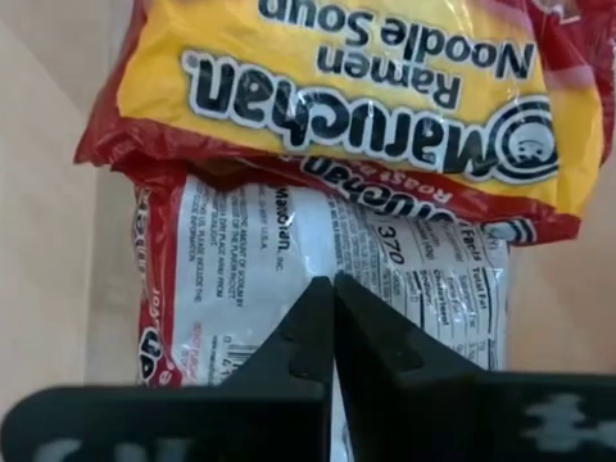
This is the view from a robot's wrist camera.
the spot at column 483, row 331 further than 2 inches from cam Yes
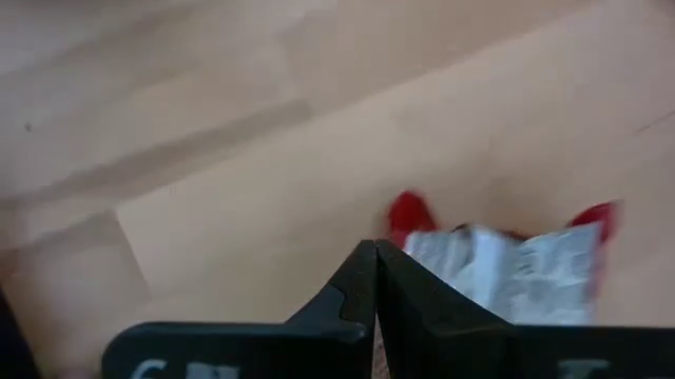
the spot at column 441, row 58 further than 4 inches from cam Yes
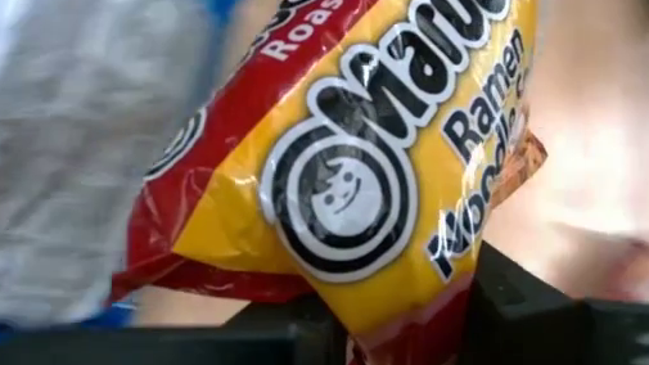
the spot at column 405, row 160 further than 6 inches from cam No
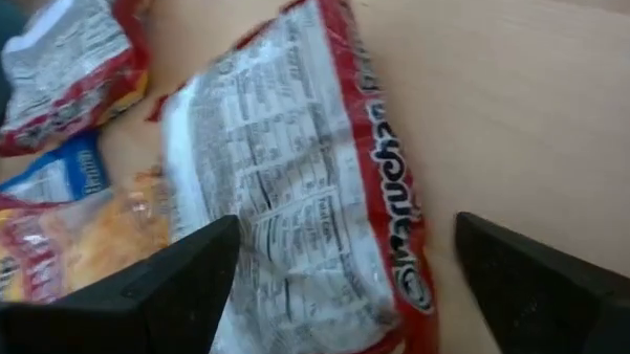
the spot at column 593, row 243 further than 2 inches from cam Yes
